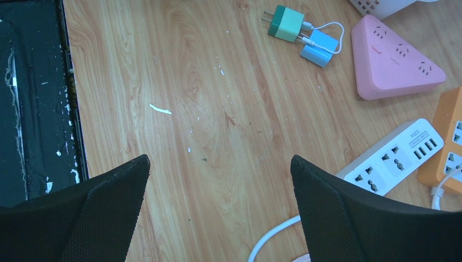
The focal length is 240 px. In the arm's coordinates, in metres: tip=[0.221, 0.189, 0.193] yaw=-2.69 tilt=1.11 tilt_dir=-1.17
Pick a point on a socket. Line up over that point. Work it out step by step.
Socket: at (395, 71)
Going straight down, the gripper lands at: (210, 174)
Error right in the picture ≈ 0.256 m
Error up in the picture ≈ 0.143 m
Picture right, in the arm's axes = (cos(yaw), sin(yaw)) = (cos(-2.69), sin(-2.69)) = (-0.900, -0.436)
Picture up, in the arm's axes = (-sin(yaw), cos(yaw)) = (0.436, -0.900)
Move = error right × picture right + error up × picture up = 0.256 × (-0.900, -0.436) + 0.143 × (0.436, -0.900) = (-0.168, -0.240) m
New position = tip + move = (0.221, 0.189) + (-0.168, -0.240) = (0.053, -0.051) m
Distance to move = √((-0.168)² + (-0.240)²) = 0.293 m
Already lined up (within 0.02 m)? 0.293 ≥ 0.02, so no
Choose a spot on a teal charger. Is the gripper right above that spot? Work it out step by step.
Teal charger: at (318, 55)
Going straight down, the gripper lands at: (210, 174)
Error right in the picture ≈ 0.154 m
Error up in the picture ≈ 0.172 m
Picture right, in the arm's axes = (cos(yaw), sin(yaw)) = (cos(-2.69), sin(-2.69)) = (-0.900, -0.436)
Picture up, in the arm's axes = (-sin(yaw), cos(yaw)) = (0.436, -0.900)
Move = error right × picture right + error up × picture up = 0.154 × (-0.900, -0.436) + 0.172 × (0.436, -0.900) = (-0.064, -0.222) m
New position = tip + move = (0.221, 0.189) + (-0.064, -0.222) = (0.157, -0.033) m
Distance to move = √((-0.064)² + (-0.222)²) = 0.231 m
Lined up (within 0.02 m)? 0.231 ≥ 0.02, so no
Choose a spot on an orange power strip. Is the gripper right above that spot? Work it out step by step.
Orange power strip: at (438, 166)
Going straight down, the gripper lands at: (210, 174)
Error right in the picture ≈ 0.308 m
Error up in the picture ≈ 0.011 m
Picture right, in the arm's axes = (cos(yaw), sin(yaw)) = (cos(-2.69), sin(-2.69)) = (-0.900, -0.436)
Picture up, in the arm's axes = (-sin(yaw), cos(yaw)) = (0.436, -0.900)
Move = error right × picture right + error up × picture up = 0.308 × (-0.900, -0.436) + 0.011 × (0.436, -0.900) = (-0.272, -0.144) m
New position = tip + move = (0.221, 0.189) + (-0.272, -0.144) = (-0.051, 0.045) m
Distance to move = √((-0.272)² + (-0.144)²) = 0.308 m
Lined up (within 0.02 m)? 0.308 ≥ 0.02, so no
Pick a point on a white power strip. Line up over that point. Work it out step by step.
White power strip: at (391, 159)
Going straight down, the gripper lands at: (210, 174)
Error right in the picture ≈ 0.242 m
Error up in the picture ≈ 0.019 m
Picture right, in the arm's axes = (cos(yaw), sin(yaw)) = (cos(-2.69), sin(-2.69)) = (-0.900, -0.436)
Picture up, in the arm's axes = (-sin(yaw), cos(yaw)) = (0.436, -0.900)
Move = error right × picture right + error up × picture up = 0.242 × (-0.900, -0.436) + 0.019 × (0.436, -0.900) = (-0.210, -0.123) m
New position = tip + move = (0.221, 0.189) + (-0.210, -0.123) = (0.011, 0.066) m
Distance to move = √((-0.210)² + (-0.123)²) = 0.243 m
Already lined up (within 0.02 m)? 0.243 ≥ 0.02, so no
